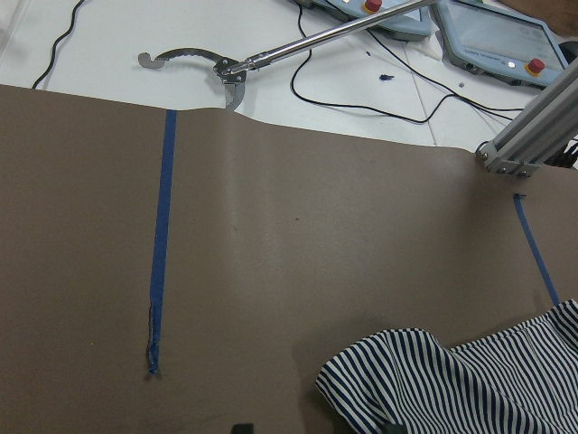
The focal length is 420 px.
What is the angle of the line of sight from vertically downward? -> 35 degrees
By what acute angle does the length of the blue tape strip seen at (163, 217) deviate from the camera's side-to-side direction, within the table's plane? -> 85 degrees
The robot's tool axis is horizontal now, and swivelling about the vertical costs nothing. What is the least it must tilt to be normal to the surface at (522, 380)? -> 87 degrees
